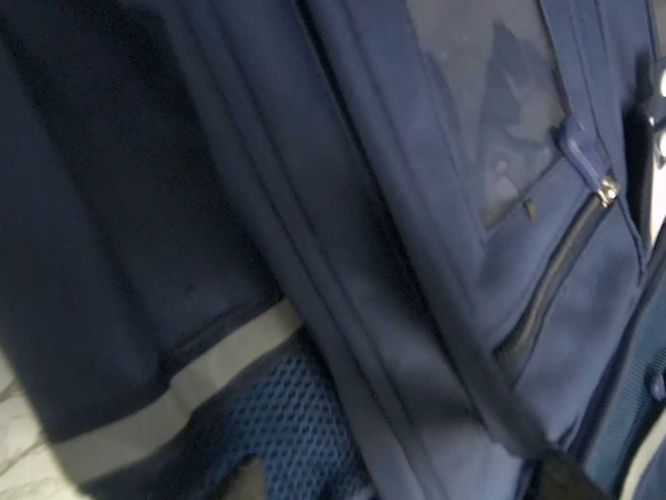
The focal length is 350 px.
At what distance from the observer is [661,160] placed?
152 mm

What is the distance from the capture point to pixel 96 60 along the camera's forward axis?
0.105 meters

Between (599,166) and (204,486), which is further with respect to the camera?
(599,166)

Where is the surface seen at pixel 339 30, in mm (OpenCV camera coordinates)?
(2, -40, 71)

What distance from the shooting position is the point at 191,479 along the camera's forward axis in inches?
3.75

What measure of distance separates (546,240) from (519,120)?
0.120ft

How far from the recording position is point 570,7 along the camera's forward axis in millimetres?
121

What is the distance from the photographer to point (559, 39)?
11.6cm

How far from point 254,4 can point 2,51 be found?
0.063m

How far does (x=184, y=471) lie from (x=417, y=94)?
0.103 metres

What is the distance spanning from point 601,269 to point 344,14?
12.7 centimetres

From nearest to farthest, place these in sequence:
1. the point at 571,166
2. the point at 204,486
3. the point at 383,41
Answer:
the point at 383,41 < the point at 204,486 < the point at 571,166

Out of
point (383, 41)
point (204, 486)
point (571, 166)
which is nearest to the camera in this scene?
point (383, 41)

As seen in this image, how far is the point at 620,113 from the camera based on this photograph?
0.467 feet

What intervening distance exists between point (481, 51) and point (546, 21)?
0.044 meters

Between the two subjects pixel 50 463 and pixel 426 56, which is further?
pixel 50 463

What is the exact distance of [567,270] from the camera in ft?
0.355

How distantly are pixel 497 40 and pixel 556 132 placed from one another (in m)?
0.040

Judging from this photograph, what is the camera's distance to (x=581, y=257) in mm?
114

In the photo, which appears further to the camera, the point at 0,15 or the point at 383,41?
the point at 0,15

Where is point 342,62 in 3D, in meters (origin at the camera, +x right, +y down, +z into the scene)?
(0.003, -0.035, 0.072)

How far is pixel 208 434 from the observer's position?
99 mm

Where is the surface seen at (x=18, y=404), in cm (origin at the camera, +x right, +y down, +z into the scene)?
(-9.3, 4.4, 12.5)
